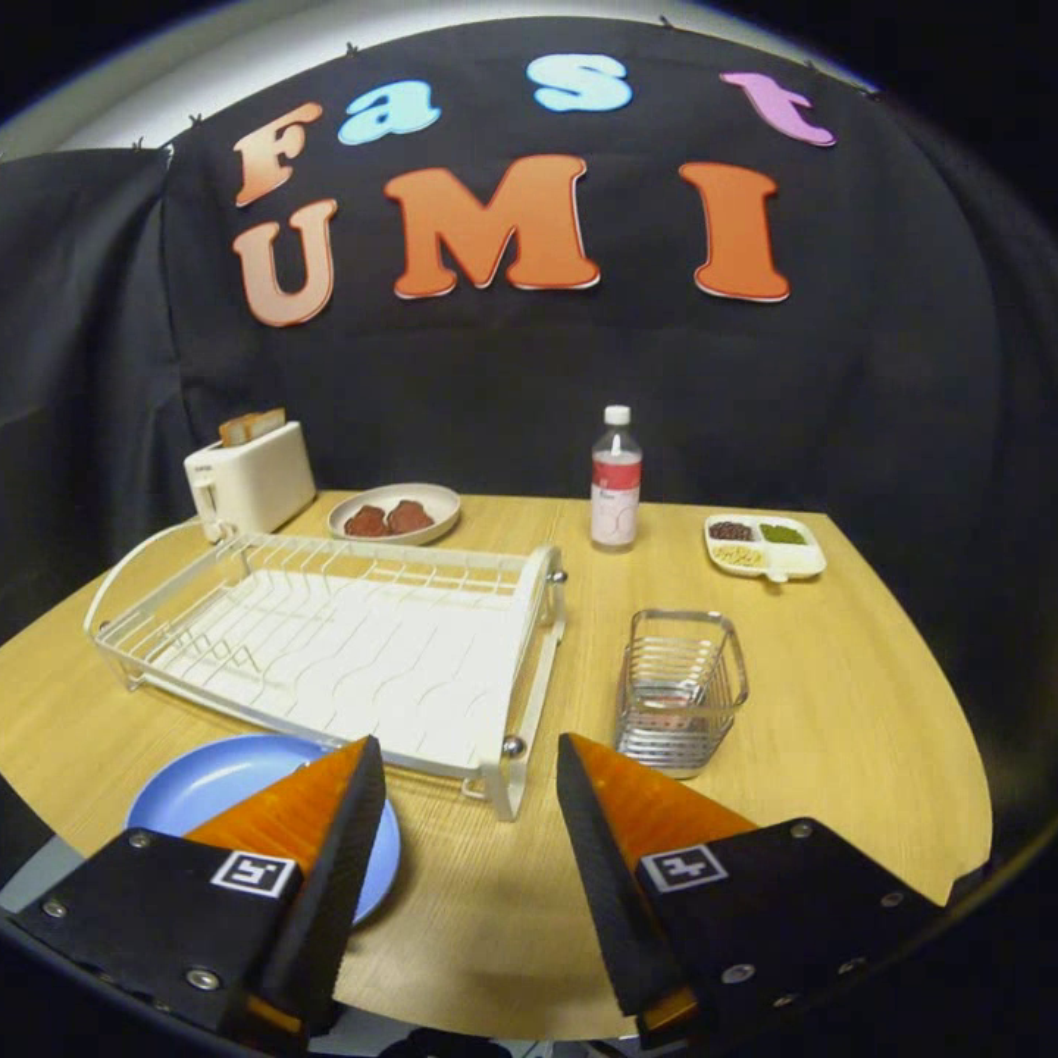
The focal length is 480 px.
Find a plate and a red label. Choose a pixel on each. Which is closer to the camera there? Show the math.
Plate: pixel (434, 497), depth: about 72.9 cm
Red label: pixel (617, 475), depth: about 50.8 cm
Depths: 50.8 < 72.9
Closer: red label
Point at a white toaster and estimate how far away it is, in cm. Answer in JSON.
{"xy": [252, 479], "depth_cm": 63.2}
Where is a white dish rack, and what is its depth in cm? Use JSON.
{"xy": [343, 641], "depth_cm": 43.0}
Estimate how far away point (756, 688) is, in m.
0.321
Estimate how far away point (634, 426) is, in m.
0.695
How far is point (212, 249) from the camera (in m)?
0.736
